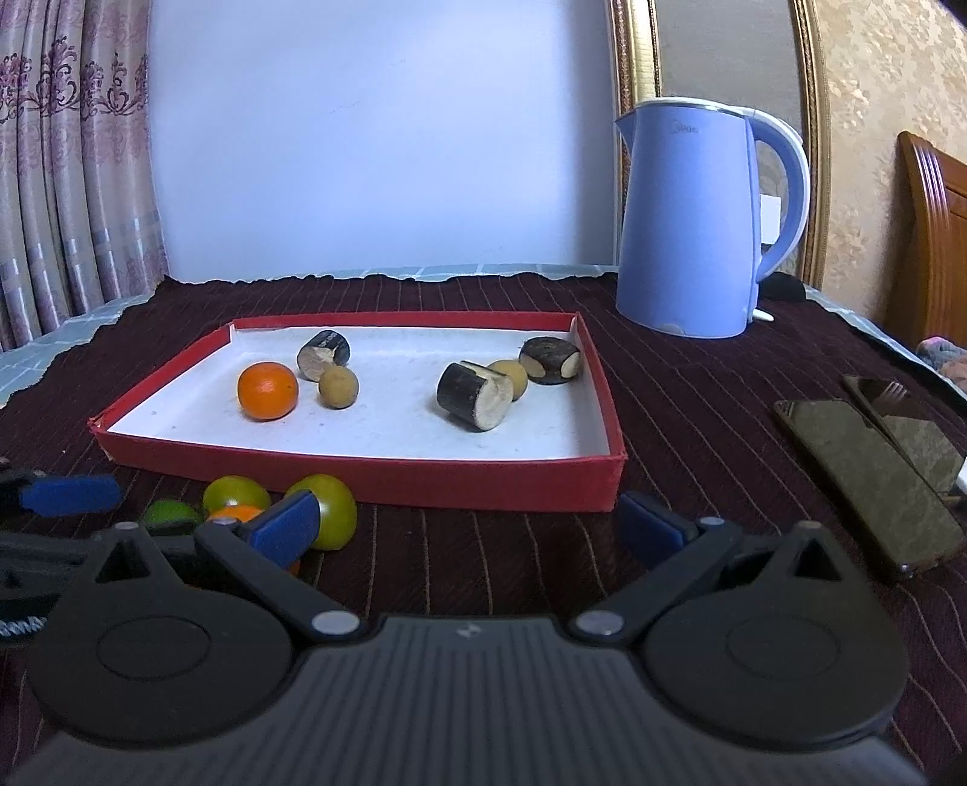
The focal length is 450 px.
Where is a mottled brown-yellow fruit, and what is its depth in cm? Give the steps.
Position in the image: (521, 383)
Endpoints: (501, 359), (524, 391)
Size in the image = √((524 − 501)² + (391 − 359)²) = 39 px
True size ≈ 2.6 cm
Depth = focal length × true size / size in the image = 450 × 2.6 / 39 = 30.0 cm
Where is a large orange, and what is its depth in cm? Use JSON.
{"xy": [266, 386], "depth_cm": 27.7}
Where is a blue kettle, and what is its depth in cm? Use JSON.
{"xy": [693, 263], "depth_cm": 37.8}
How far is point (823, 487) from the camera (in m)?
0.192
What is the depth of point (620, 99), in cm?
62.3
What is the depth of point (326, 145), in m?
0.867
